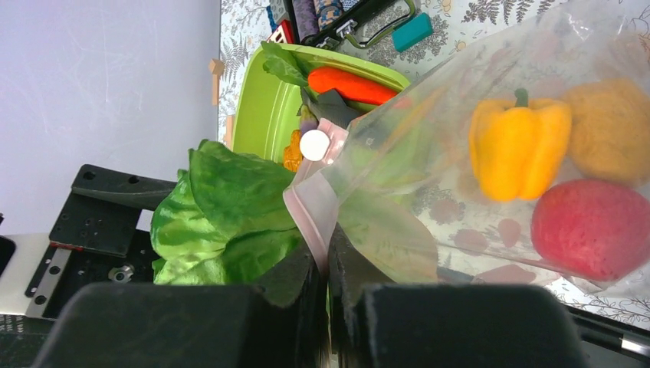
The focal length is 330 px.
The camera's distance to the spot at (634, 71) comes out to 28 cm.
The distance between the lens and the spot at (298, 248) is 11 cm.
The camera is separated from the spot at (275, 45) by 50 cm.
